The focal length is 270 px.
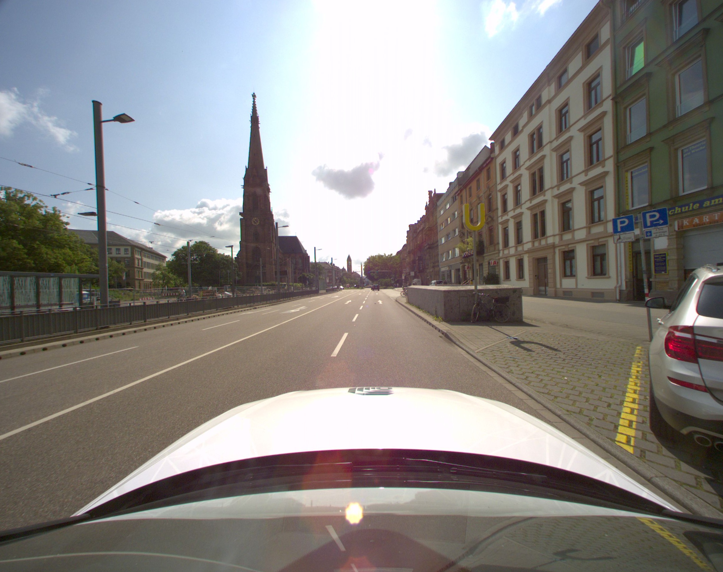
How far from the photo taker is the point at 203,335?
946 cm

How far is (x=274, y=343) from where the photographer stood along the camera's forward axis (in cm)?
736

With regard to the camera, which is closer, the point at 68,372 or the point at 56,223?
the point at 68,372

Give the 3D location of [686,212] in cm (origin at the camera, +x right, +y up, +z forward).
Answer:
(1387, 306, 1174)

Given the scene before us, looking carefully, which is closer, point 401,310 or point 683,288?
point 683,288

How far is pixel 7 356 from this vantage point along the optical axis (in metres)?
7.33

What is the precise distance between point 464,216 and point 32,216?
256 feet

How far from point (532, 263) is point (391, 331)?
19836mm

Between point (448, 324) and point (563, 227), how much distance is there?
16.4 meters

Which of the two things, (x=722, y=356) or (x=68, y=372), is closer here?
(x=722, y=356)

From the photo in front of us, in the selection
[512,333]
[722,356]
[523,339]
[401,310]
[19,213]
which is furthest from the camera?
[19,213]

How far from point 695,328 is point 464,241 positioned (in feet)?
132

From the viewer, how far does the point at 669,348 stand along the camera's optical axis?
221 cm

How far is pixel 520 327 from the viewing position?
885 cm

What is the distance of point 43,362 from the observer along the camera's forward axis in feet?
21.6

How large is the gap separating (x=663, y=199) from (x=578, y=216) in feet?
17.6

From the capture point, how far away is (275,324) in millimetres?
11188

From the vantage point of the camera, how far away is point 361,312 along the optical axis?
15.7m

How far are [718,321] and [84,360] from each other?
10319 millimetres

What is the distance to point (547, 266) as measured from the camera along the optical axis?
21.9m

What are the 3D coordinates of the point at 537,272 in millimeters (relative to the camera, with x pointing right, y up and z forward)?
(14528, 971, 22980)

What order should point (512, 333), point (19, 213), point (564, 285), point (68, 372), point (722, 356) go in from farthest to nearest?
point (19, 213)
point (564, 285)
point (512, 333)
point (68, 372)
point (722, 356)

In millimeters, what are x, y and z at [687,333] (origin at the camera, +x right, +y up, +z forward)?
(2490, -374, 2097)
